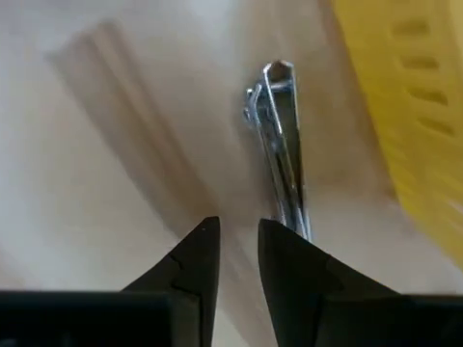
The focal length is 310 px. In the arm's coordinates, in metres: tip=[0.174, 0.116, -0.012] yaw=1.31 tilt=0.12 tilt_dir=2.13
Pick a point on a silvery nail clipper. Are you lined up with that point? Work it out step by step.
Silvery nail clipper: pixel (279, 145)
Spot straight below the gripper: (238, 223)
Gap right in the image ≈ 0.013 m
Gap up in the image ≈ 0.028 m
Image right, in the arm's axes = (cos(yaw), sin(yaw)) = (cos(1.31), sin(1.31)) = (0.258, 0.966)
Image up, in the arm's axes = (-sin(yaw), cos(yaw)) = (-0.966, 0.258)
Move = gap right × image right + gap up × image up = 0.013 × (0.258, 0.966) + 0.028 × (-0.966, 0.258) = (-0.024, 0.020) m
Goal = tip + move = (0.174, 0.116) + (-0.024, 0.020) = (0.150, 0.136) m
Length of the move = √((-0.024)² + 0.020²) = 0.031 m
Lined up (within 0.02 m)? 0.031 ≥ 0.02, so no
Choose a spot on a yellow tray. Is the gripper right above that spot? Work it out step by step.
Yellow tray: pixel (421, 115)
Spot straight below the gripper: (238, 223)
Gap right in the image ≈ 0.038 m
Gap up in the image ≈ 0.041 m
Image right, in the arm's axes = (cos(yaw), sin(yaw)) = (cos(1.31), sin(1.31)) = (0.258, 0.966)
Image up, in the arm's axes = (-sin(yaw), cos(yaw)) = (-0.966, 0.258)
Move = gap right × image right + gap up × image up = 0.038 × (0.258, 0.966) + 0.041 × (-0.966, 0.258) = (-0.030, 0.047) m
Goal = tip + move = (0.174, 0.116) + (-0.030, 0.047) = (0.144, 0.163) m
Length of the move = √((-0.030)² + 0.047²) = 0.056 m
Lined up (within 0.02 m)? 0.056 ≥ 0.02, so no
